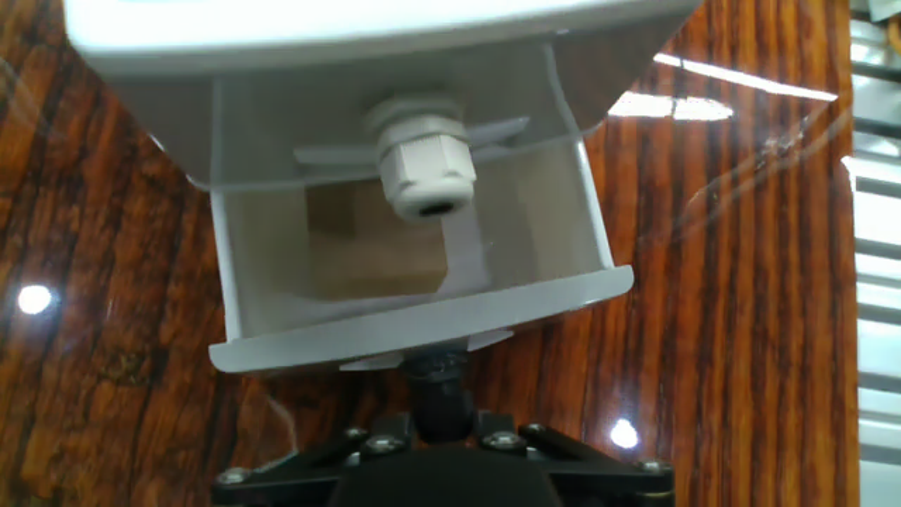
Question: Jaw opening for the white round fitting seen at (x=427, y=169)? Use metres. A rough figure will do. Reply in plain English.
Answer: Close to 0.03 m.

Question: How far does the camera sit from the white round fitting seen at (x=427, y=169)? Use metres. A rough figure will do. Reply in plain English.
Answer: It's roughly 0.19 m from the lens.

